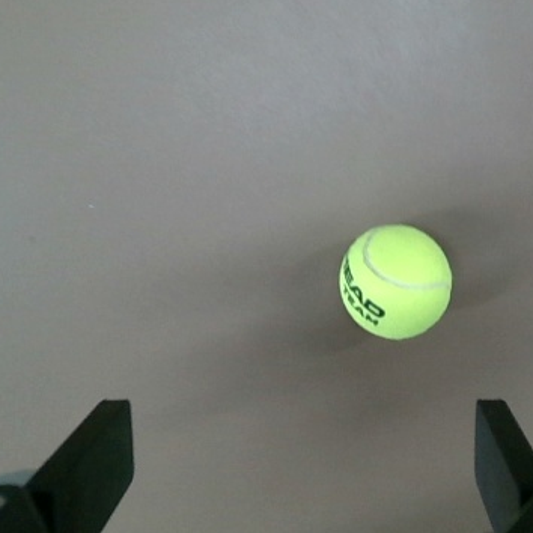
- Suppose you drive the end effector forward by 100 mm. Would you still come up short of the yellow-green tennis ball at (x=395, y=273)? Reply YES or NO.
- YES
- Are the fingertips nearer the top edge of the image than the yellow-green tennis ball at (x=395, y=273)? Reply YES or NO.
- NO
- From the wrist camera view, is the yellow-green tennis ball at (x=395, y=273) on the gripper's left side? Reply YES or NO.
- NO
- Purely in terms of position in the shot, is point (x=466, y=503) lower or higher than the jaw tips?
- lower
